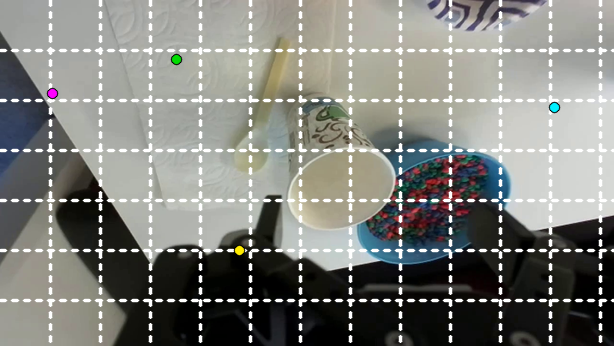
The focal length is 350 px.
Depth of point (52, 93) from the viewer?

about 300 mm

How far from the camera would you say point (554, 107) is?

about 406 mm

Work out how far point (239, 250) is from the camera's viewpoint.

about 111 mm

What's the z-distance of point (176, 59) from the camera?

about 299 mm

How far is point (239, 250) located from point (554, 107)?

about 436 mm

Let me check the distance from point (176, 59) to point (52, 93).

about 109 mm

